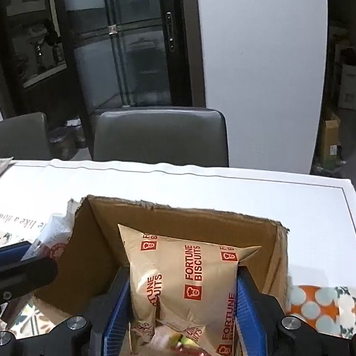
[INFO] depth to pixel (257,130): 133 centimetres
[INFO] pixel (101,225) depth value: 33 centimetres
[INFO] camera depth of pixel (258,96): 122 centimetres
